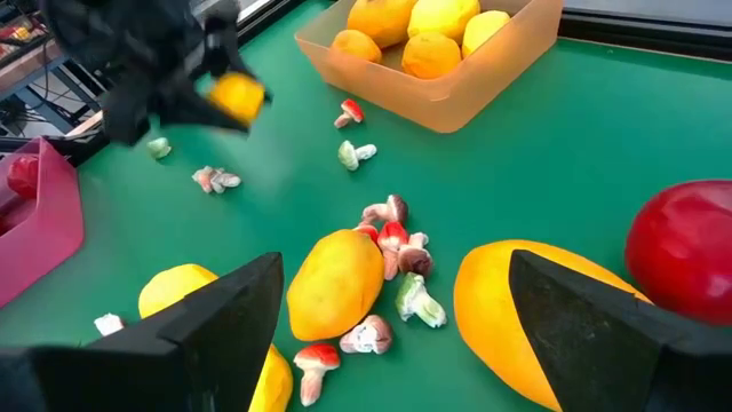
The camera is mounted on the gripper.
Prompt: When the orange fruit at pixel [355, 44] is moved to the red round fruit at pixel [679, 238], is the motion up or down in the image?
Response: down

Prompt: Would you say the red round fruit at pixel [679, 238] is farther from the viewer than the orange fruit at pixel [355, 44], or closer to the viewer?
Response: closer

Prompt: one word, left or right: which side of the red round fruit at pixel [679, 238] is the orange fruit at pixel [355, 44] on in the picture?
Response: left

